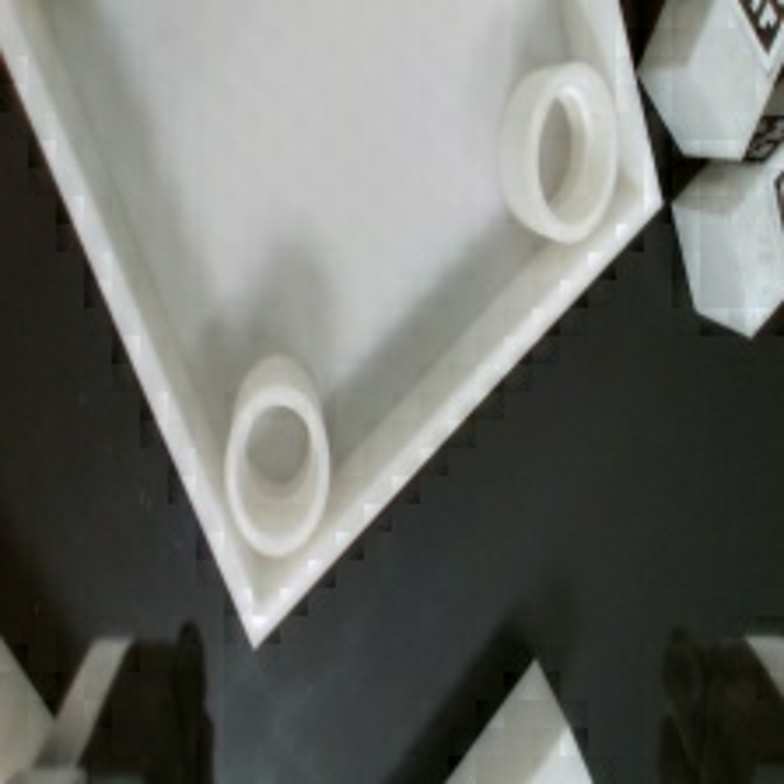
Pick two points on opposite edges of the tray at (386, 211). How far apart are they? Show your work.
Actual size: about 17.2 cm
Opposite edges: (116, 328), (642, 107)
Size in pixels = sqrt((642 - 116)^2 + (328 - 107)^2) = 571 px
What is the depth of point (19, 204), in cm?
17.7
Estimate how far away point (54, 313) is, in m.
0.184
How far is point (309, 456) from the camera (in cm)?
19.8
